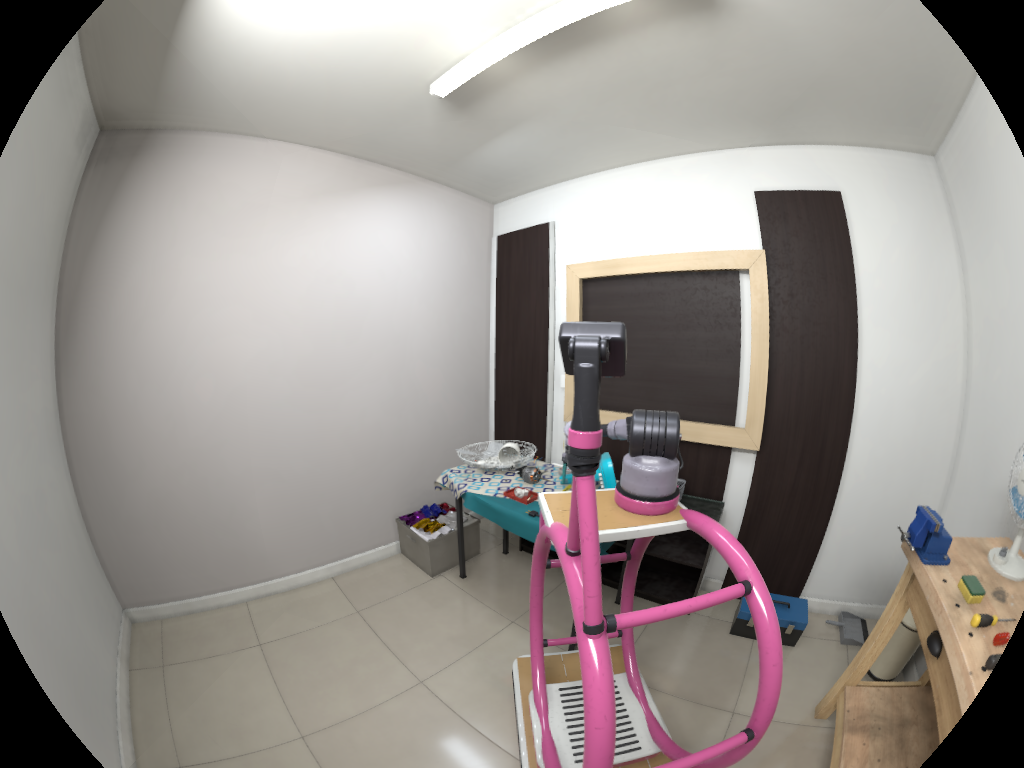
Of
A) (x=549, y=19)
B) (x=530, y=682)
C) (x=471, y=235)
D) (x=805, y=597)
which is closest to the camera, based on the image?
(x=549, y=19)

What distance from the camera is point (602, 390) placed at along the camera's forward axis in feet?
6.537

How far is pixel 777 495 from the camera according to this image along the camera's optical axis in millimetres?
1305

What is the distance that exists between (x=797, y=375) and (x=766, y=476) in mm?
538

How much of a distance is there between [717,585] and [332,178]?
3.300m

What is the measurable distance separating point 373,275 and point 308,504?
139.4 cm

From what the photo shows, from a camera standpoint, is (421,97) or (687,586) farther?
(687,586)

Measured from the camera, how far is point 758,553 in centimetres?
135.0

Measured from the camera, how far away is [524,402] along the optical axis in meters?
2.407

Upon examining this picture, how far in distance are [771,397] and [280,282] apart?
2.563m

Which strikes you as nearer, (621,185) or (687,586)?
(687,586)

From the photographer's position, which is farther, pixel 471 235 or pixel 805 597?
pixel 471 235

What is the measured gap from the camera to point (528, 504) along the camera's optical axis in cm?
139.0

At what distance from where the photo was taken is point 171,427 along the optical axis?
1014 millimetres

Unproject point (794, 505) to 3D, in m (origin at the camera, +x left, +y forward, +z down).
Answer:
(-1.462, 1.234, 0.629)

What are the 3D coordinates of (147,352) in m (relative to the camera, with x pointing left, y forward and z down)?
(1.690, 0.898, -0.146)

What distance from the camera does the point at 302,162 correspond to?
4.433 feet

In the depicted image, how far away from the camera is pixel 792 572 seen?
1195 mm

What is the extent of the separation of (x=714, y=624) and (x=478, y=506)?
1456 millimetres

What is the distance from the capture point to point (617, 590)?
5.570 feet

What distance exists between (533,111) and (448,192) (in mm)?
1041

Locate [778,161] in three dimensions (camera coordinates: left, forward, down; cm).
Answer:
(-143.1, 112.4, -119.5)

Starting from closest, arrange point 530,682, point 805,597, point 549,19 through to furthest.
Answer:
point 549,19, point 530,682, point 805,597
